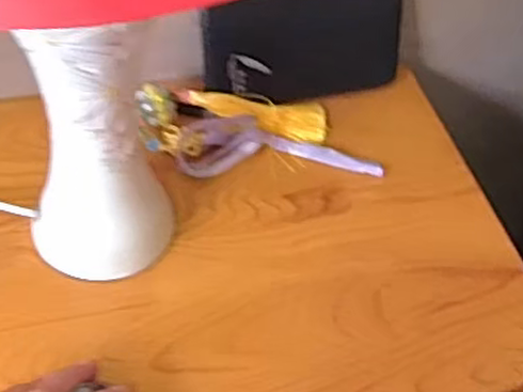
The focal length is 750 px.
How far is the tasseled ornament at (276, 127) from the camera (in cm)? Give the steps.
Edge pixels: (142, 133), (380, 164)
Physical size ≈ 20.2 cm
Apparent size = √((380 - 142)² + (164 - 133)²) = 240 px
Depth = focal length × physical size / apparent size = 750 × 20.2 / 240 = 63.1 cm
